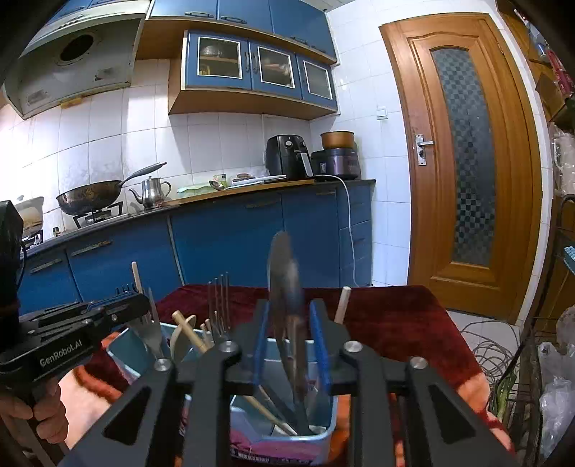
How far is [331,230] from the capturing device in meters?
1.17

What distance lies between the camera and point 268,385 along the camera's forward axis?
0.477ft

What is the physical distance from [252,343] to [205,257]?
713mm

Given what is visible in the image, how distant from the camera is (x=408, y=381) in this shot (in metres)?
0.06

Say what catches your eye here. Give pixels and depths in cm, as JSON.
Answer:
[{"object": "dowel", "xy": [341, 304], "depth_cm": 12.7}, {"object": "metal spoon", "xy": [283, 287], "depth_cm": 12.3}]

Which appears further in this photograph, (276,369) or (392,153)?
(392,153)

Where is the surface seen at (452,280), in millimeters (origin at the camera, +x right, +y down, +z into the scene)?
(970, 184, 1033)

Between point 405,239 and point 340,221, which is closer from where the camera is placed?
point 340,221

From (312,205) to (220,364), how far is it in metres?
1.02

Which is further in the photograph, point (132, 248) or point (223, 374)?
point (132, 248)

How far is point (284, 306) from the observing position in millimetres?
120

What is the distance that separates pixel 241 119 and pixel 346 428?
1.52 m

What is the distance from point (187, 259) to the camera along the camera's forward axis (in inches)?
27.39

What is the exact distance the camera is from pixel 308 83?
1.13 meters

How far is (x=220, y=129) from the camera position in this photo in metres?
1.15

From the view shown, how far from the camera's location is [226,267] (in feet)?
2.63

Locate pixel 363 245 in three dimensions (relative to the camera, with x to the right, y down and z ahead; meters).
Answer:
(0.498, -0.023, 1.413)

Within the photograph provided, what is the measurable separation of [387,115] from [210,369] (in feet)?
5.02
